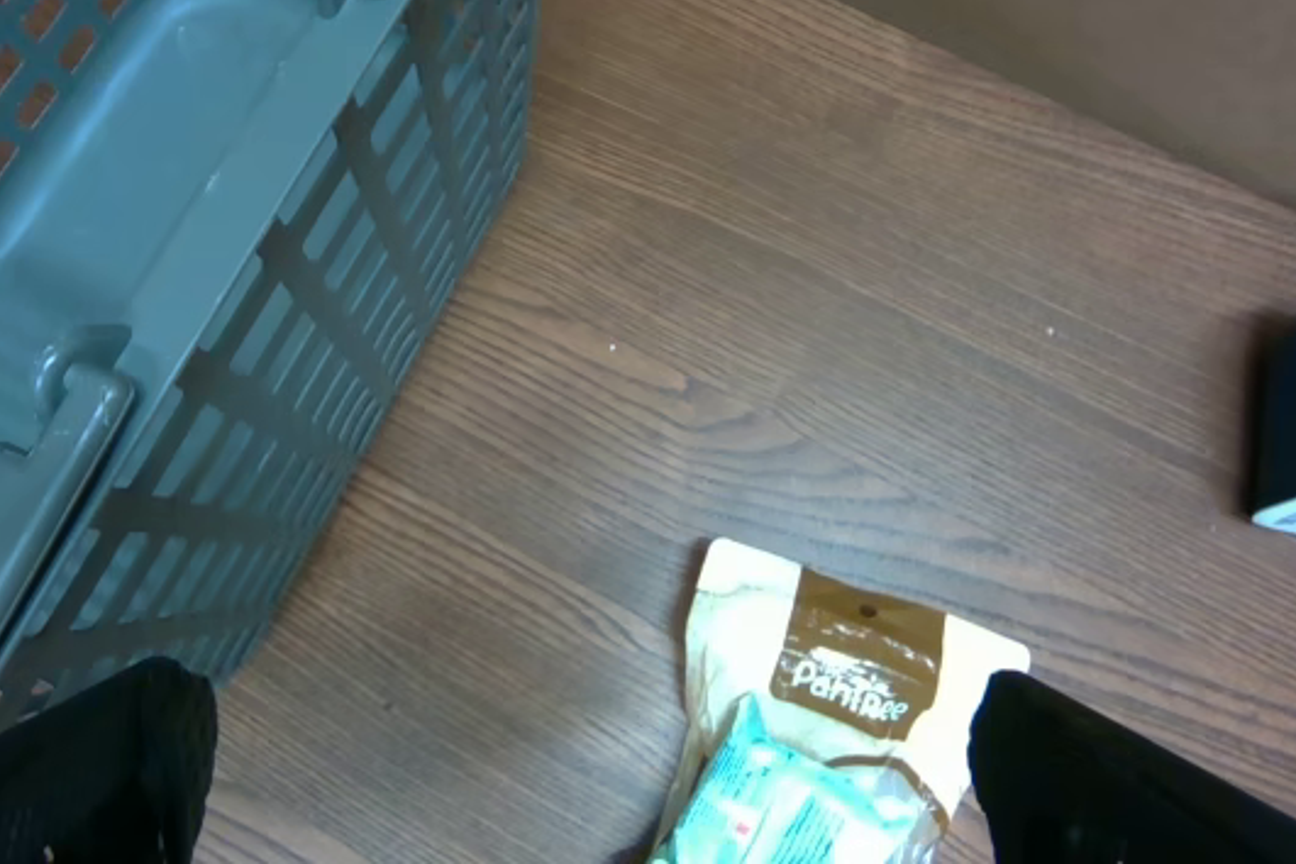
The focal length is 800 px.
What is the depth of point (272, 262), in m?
0.207
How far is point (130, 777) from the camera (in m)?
0.083
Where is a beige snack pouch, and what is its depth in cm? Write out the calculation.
Pixel: (855, 672)
Opposite edges: (687, 698), (962, 790)
Size in the image = √((962 − 687)² + (790 − 698)²) = 290 px
Actual size ≈ 12.8 cm
Distance = focal length × actual size / size in the image = 800 × 12.8 / 290 = 35.3 cm
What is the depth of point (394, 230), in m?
0.276
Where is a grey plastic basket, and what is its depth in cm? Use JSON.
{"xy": [154, 189], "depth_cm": 42.7}
